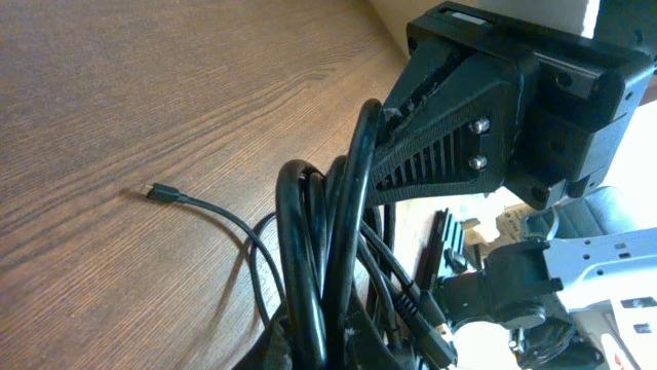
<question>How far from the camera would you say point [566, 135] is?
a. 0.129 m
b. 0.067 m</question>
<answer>a. 0.129 m</answer>
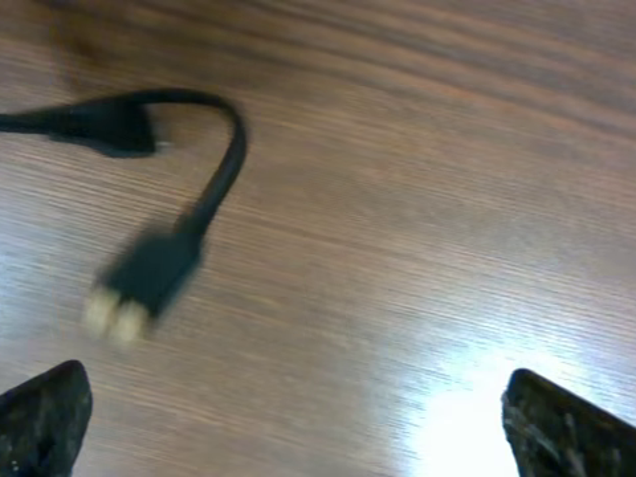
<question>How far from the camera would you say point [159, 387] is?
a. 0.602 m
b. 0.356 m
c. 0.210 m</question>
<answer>c. 0.210 m</answer>
